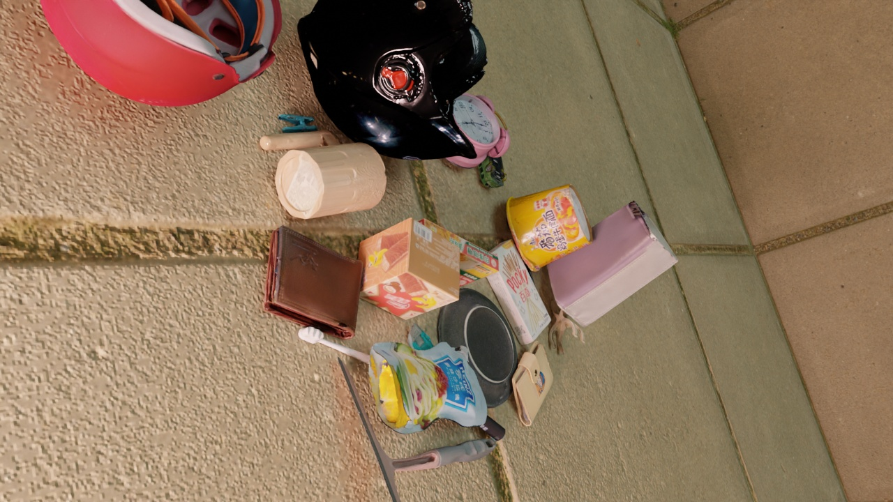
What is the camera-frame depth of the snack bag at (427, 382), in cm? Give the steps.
Edge pixels: (370, 387), (480, 388)
Actual size parallel to the image plane: about 13.3 cm
Size in the image = sqrt((480 - 370)^2 + (388 - 387)^2) = 110 px
Focal length: about 640 px
Depth = focal length * actual size / size in the image = 640 * 13.3 / 110 = 77.4 cm
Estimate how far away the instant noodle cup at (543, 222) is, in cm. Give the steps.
Edge pixels: (510, 197), (539, 269)
Actual size parallel to the image plane: about 13.3 cm
Size in the image = sqrt((539 - 510)^2 + (269 - 197)^2) = 78 px
Depth = focal length * actual size / size in the image = 640 * 13.3 / 78 = 109.1 cm
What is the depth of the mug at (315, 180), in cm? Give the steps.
Edge pixels: (274, 176), (386, 176)
Actual size parallel to the image plane: about 13.3 cm
Size in the image = 386 - 274 = 112 px
Depth = focal length * actual size / size in the image = 640 * 13.3 / 112 = 76.0 cm
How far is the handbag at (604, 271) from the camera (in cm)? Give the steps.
Edge pixels: (555, 301), (658, 228)
Actual size parallel to the image plane: about 21.7 cm
Size in the image = sqrt((658 - 555)^2 + (301 - 228)^2) = 126 px
Depth = focal length * actual size / size in the image = 640 * 21.7 / 126 = 110.2 cm
